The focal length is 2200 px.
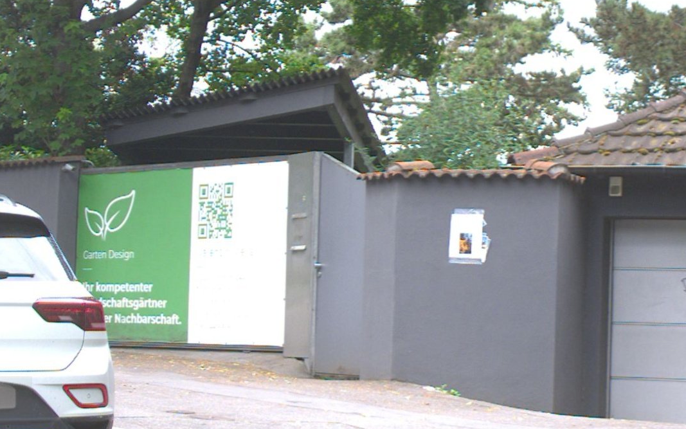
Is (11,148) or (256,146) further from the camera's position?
(11,148)

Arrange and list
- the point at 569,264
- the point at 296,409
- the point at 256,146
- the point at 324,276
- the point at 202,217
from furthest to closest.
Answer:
the point at 256,146, the point at 202,217, the point at 324,276, the point at 569,264, the point at 296,409

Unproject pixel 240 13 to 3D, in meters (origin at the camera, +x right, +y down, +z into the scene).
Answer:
(-1.44, -2.81, 31.04)

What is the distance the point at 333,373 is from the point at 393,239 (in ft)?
6.64

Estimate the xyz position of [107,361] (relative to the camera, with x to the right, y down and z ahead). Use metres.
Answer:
(-1.05, 0.65, 9.80)

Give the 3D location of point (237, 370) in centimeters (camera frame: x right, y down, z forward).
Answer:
(-101, 147, 2094)

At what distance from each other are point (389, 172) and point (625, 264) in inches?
147

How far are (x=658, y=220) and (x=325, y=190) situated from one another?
349 cm

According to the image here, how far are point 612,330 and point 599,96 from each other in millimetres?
25410

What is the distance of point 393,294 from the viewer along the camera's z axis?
20.0m

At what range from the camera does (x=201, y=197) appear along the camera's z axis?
2344 centimetres

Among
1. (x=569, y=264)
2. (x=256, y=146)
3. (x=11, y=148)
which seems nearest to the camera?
(x=569, y=264)

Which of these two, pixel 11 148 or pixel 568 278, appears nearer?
pixel 568 278

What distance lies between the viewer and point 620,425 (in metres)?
16.9

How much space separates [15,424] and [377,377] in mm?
10908

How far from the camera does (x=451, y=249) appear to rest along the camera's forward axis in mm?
19640

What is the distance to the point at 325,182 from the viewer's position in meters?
21.7

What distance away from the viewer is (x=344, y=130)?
25.2 metres

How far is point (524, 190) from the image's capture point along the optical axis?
1939 centimetres

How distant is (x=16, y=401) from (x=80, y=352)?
40 centimetres

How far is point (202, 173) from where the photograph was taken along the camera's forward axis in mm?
23426

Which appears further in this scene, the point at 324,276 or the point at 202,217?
the point at 202,217

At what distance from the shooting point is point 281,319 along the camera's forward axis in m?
22.3
